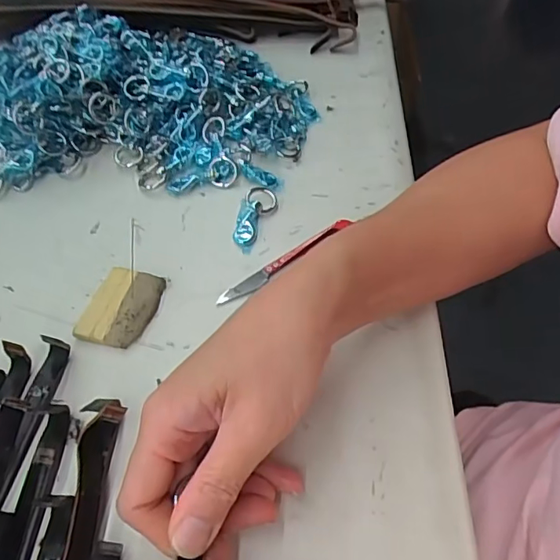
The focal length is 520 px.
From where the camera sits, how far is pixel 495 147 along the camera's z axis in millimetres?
340

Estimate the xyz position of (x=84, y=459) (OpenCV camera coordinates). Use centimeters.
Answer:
(-9.6, 8.8, 25.8)

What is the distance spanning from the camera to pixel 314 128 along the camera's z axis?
1.431 feet

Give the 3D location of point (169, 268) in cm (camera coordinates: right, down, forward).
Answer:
(-7.3, -0.8, 34.8)

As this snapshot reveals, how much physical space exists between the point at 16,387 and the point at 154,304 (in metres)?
0.090

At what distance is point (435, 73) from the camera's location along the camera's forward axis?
1.309 metres

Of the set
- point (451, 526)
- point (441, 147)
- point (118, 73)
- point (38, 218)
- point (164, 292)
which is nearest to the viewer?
point (451, 526)

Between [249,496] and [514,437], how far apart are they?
0.214m

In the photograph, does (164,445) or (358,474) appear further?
(358,474)

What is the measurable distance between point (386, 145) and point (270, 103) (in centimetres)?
10.2

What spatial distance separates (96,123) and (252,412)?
29.8cm

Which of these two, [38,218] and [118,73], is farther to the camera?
[118,73]

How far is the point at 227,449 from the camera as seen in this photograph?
0.699 feet

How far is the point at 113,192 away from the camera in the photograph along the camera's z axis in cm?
39.6

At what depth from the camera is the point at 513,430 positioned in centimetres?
36.9

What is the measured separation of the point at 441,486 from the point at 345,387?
0.223 ft

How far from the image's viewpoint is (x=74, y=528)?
0.238 metres

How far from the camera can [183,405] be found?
0.219m

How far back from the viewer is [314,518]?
25.1 centimetres

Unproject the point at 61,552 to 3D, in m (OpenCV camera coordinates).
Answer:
(-0.098, 0.122, 0.235)

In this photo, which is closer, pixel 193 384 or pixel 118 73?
pixel 193 384

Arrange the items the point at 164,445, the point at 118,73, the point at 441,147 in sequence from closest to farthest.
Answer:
the point at 164,445 < the point at 118,73 < the point at 441,147

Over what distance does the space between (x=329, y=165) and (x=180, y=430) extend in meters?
0.255
